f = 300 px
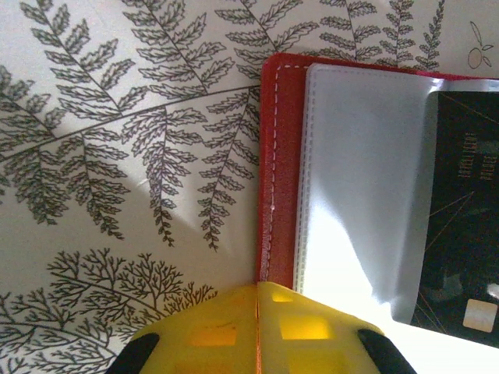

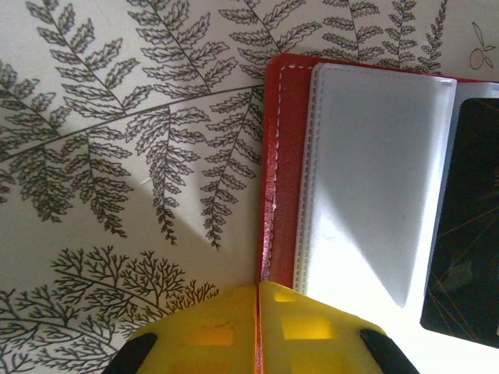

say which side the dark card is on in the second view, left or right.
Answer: Right
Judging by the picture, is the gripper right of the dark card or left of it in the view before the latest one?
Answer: Left
